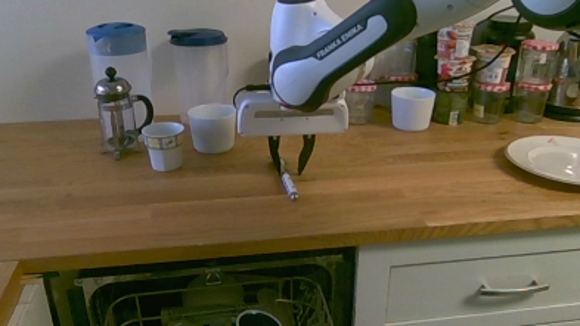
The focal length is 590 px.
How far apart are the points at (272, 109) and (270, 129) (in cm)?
3.8
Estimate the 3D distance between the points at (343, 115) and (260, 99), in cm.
15.0
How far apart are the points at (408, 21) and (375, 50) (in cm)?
5.8
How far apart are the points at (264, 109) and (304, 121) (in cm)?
7.5
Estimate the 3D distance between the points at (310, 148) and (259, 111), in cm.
12.9
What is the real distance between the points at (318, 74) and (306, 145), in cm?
28.4
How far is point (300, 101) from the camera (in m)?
0.854
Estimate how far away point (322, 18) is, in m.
0.904
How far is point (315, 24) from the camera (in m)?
0.911
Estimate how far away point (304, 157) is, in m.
1.109
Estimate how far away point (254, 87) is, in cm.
101.7
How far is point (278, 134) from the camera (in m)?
1.072
